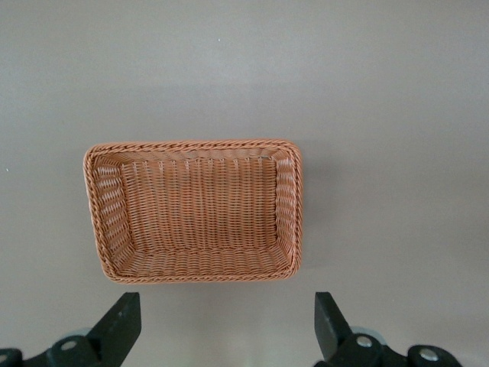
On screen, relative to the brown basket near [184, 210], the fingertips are lower.
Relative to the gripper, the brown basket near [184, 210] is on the left.
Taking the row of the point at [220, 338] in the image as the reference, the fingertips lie above it.
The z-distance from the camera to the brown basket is 21.2 in.
